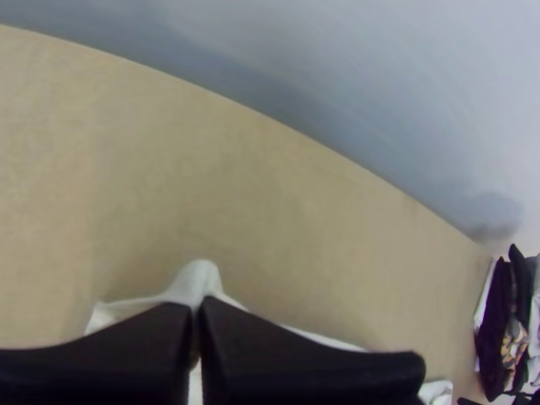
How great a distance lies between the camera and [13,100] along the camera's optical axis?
0.660 feet

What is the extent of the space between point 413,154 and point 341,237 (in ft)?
1.035

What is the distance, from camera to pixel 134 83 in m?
0.264

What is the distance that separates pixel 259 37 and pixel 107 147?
247mm

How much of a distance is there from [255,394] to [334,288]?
0.326 metres

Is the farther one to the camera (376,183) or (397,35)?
(376,183)

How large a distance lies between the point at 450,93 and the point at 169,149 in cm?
39.6

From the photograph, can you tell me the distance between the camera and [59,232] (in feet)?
0.687

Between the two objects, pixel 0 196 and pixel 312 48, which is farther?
pixel 312 48

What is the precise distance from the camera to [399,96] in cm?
44.4

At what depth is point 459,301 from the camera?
20.66 inches

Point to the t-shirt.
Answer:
(197, 281)

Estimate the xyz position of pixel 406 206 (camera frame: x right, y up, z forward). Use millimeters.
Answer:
(200, -4, 450)

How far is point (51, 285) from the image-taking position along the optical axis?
0.653 feet

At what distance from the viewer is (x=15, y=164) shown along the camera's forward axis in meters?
0.197

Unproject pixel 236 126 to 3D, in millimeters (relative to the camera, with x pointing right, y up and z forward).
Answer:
(-31, 74, 313)

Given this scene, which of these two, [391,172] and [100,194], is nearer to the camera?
[100,194]

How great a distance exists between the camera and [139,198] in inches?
9.82
